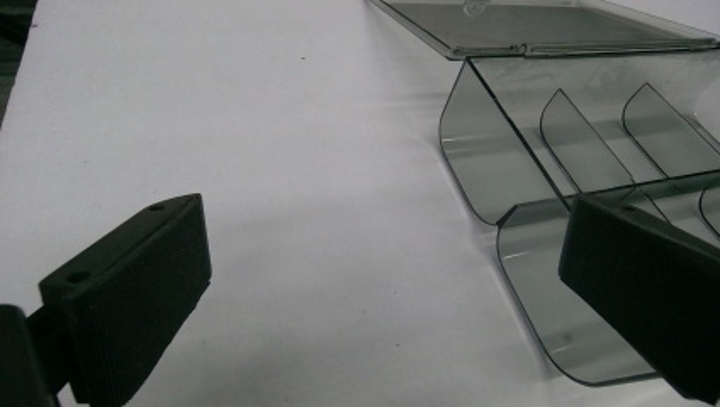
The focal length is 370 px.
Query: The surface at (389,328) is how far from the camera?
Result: 12.9 centimeters.
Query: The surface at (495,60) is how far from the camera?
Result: 15.3 centimeters.
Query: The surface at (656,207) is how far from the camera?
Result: 17.4 centimeters.
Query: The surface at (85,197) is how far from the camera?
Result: 13.6 centimeters.
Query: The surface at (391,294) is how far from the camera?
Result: 13.5 centimeters.
